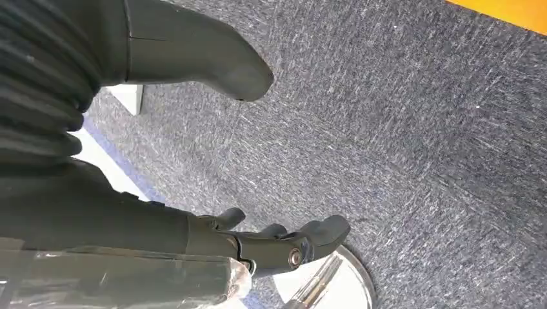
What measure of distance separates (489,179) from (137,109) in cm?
109.2

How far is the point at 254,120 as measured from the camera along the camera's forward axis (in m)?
0.77

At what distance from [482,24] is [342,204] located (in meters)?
0.45

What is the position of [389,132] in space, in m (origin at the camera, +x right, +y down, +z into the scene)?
(0.239, -0.049, 0.578)

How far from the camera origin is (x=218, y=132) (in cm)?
85.8

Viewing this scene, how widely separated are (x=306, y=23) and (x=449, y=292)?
0.68m

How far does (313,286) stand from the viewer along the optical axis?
2.558 feet

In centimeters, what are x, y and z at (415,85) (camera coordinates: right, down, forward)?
(26.7, -13.5, 52.4)

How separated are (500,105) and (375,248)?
407mm

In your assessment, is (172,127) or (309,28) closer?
(309,28)

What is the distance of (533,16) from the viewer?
413 millimetres

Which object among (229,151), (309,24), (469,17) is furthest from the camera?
(229,151)

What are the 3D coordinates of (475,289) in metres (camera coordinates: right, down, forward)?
(0.423, 0.280, 0.581)

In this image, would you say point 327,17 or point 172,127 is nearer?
point 327,17

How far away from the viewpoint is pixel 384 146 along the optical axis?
592 millimetres

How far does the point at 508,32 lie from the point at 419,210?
1.164 feet

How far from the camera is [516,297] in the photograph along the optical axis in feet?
1.78

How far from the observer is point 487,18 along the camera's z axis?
17.29 inches

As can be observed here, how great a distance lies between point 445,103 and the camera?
50.6 cm

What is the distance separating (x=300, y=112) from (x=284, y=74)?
98mm

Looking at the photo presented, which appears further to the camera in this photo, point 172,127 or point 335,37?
point 172,127

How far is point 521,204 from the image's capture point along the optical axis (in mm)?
489

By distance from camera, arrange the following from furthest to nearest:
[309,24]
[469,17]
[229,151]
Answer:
1. [229,151]
2. [309,24]
3. [469,17]
